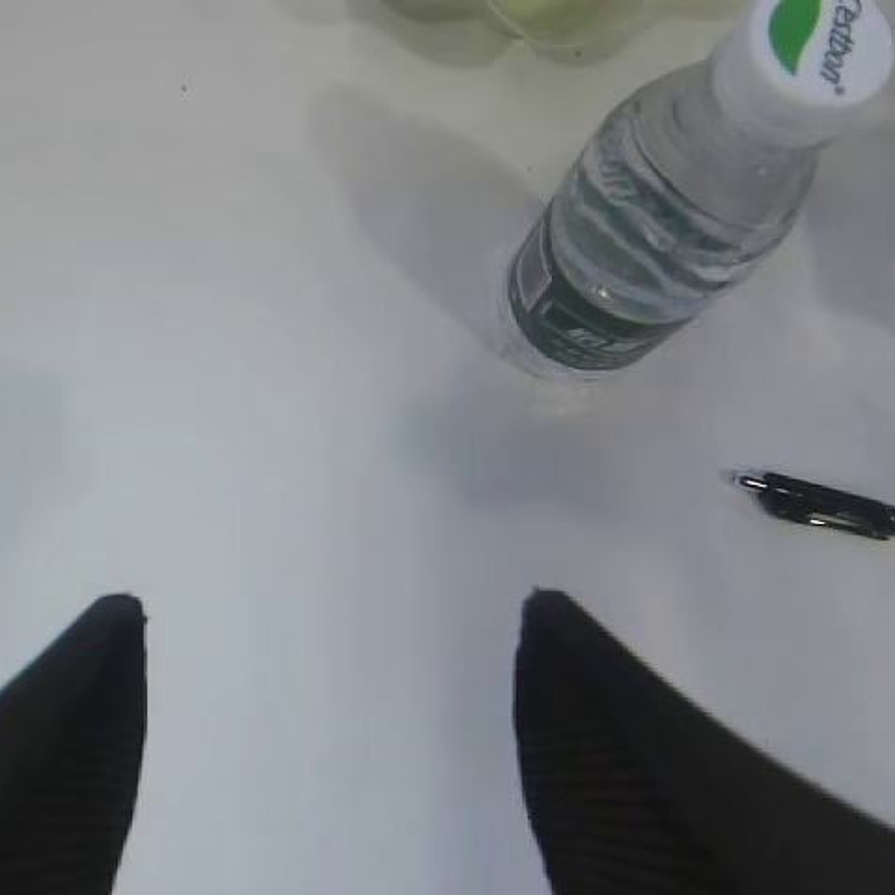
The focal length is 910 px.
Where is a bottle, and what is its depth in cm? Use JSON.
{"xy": [690, 185], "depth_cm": 22.7}
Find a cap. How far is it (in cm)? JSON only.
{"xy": [802, 64], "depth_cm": 19.1}
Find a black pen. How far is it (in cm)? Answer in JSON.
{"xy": [797, 502], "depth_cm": 34.4}
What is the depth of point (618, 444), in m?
0.353
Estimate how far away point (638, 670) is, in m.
0.096
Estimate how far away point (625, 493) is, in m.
0.349
